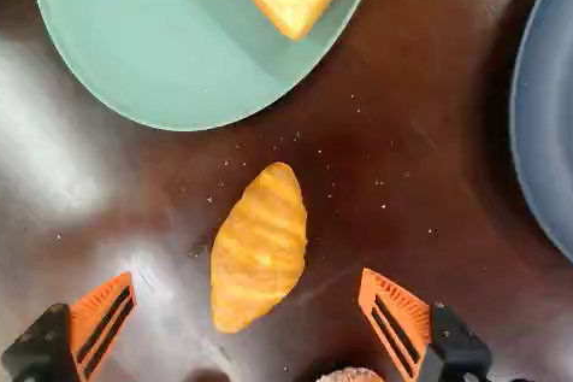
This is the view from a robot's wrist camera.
Question: Is the green plate at x=167, y=40 farther from the right or left edge of the photo?
Answer: right

Question: If the camera swivels sideways, in which direction, right or left, is the dark blue plate at x=566, y=94 lost before it is ever centred?
Answer: left

